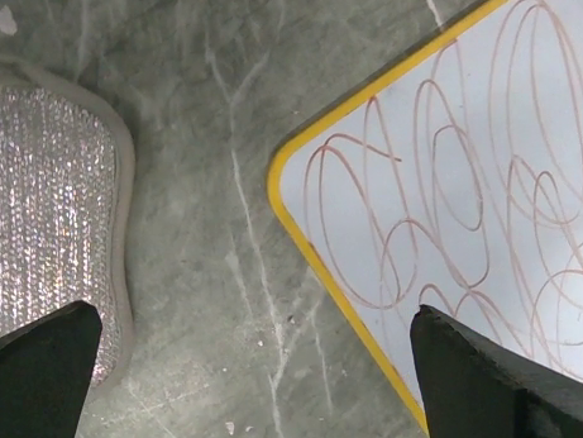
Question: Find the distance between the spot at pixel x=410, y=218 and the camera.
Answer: 11.3 in

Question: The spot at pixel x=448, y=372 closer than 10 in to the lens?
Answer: Yes

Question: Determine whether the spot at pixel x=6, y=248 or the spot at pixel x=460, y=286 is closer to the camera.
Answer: The spot at pixel x=6, y=248

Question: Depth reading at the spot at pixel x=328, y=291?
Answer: 11.3 in

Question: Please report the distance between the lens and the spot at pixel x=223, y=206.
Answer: 10.5 in

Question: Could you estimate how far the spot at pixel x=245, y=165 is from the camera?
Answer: 10.5 in

